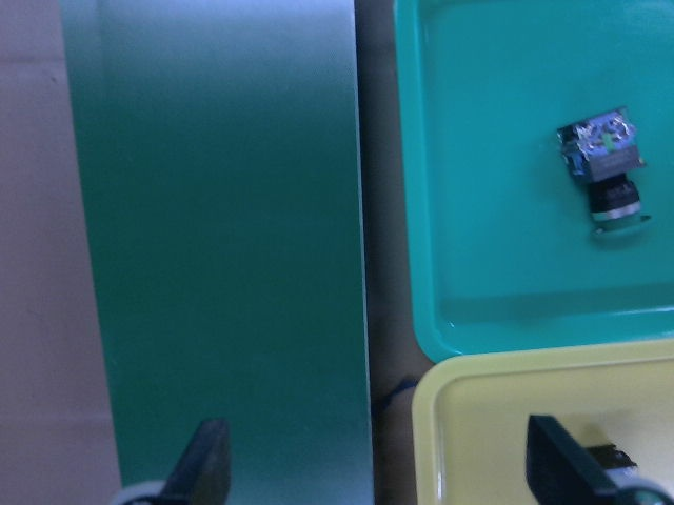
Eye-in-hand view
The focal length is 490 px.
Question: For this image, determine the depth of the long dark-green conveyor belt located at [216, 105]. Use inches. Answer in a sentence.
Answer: The depth of the long dark-green conveyor belt located at [216, 105] is 9.9 inches.

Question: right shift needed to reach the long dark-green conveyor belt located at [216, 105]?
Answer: no

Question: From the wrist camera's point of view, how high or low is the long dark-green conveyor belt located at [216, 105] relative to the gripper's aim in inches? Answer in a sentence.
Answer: In the gripper's frame, the long dark-green conveyor belt located at [216, 105] sits relative to its pointing line, up or down, at 4.9 inches up.

